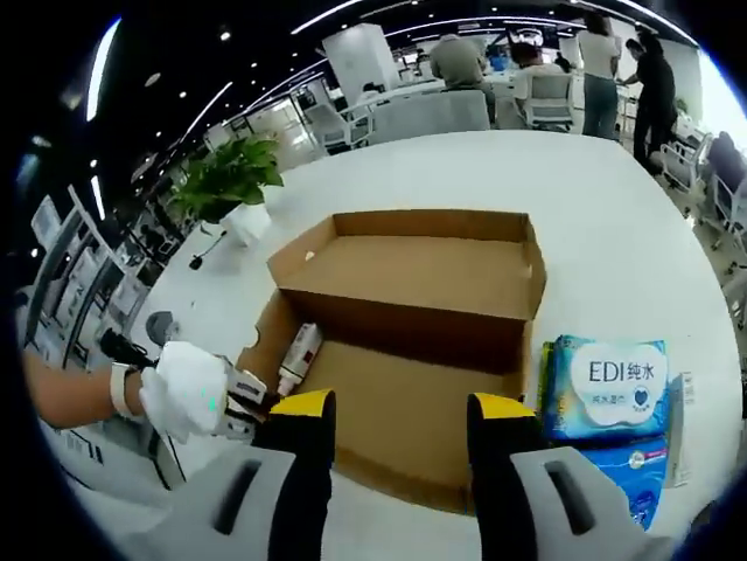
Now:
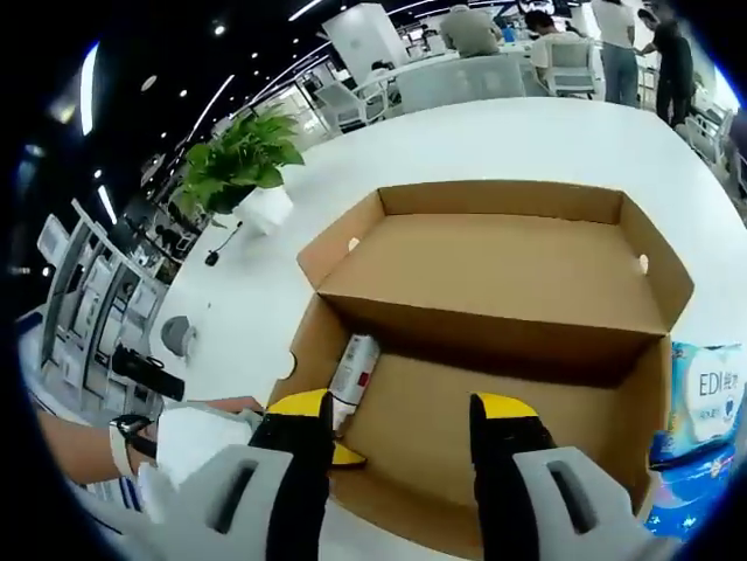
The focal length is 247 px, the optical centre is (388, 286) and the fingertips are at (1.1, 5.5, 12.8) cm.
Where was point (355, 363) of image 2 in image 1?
[303, 344]
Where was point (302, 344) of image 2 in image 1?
[265, 324]
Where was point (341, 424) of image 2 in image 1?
[288, 390]
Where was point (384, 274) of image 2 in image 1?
[331, 279]
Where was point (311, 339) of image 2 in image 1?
[271, 322]
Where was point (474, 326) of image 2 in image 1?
[393, 319]
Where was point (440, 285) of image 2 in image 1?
[370, 288]
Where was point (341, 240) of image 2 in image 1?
[301, 251]
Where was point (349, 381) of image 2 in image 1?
[297, 357]
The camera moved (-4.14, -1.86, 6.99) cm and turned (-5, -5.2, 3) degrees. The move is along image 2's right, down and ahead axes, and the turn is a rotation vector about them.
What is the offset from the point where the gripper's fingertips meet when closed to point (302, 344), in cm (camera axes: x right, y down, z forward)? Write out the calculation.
Same point in image 1: (265, 324)
Lens distortion: too large to triangulate
Estimated depth ~ 23.4 cm
Right of the camera ~ -8.7 cm
Down from the camera ~ 5.9 cm
Offset = (right, down, depth) - fingertips = (-8.7, 5.9, 23.4) - (1.1, 5.5, 12.8) = (-9.8, 0.4, 10.6) cm
Between the fingers? no
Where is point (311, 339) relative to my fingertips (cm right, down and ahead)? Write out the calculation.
Same point in image 1: (271, 322)
Lens distortion: too large to triangulate
Estimated depth ~ 24.3 cm
Right of the camera ~ -8.1 cm
Down from the camera ~ 5.5 cm
Offset = (right, down, depth) - fingertips = (-8.1, 5.5, 24.3) - (1.1, 5.5, 12.8) = (-9.2, 0.0, 11.5) cm
Between the fingers? no
